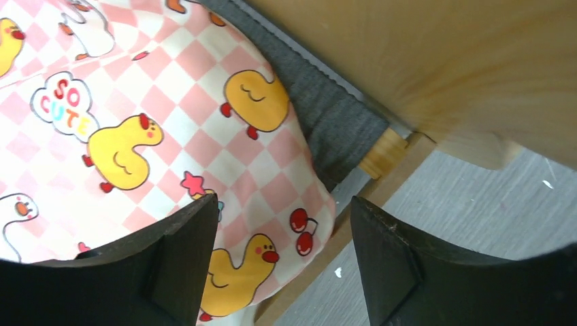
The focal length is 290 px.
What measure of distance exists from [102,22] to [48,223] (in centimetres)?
12.4

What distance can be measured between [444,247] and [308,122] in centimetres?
12.2

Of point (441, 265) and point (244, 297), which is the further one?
point (244, 297)

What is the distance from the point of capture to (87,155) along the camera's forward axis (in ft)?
0.54

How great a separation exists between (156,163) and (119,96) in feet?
0.13

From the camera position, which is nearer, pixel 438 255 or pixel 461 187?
pixel 438 255

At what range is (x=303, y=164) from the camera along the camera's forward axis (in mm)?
155

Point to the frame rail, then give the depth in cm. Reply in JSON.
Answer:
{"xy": [398, 162], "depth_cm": 16.3}

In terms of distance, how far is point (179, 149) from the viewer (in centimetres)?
15.4

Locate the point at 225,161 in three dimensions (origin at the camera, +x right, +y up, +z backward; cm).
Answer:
(-3.3, 0.2, -15.4)

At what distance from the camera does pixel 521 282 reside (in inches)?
1.73

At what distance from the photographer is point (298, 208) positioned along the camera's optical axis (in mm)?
151

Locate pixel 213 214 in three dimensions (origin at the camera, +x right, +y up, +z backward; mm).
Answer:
(-35, -23, -135)

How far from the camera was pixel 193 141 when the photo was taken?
153 millimetres

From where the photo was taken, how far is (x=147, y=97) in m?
0.15

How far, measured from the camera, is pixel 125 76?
151mm

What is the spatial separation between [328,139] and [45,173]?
169 mm

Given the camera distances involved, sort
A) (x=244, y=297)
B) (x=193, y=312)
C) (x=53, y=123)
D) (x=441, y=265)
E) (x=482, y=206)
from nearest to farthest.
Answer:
(x=441, y=265), (x=193, y=312), (x=244, y=297), (x=53, y=123), (x=482, y=206)
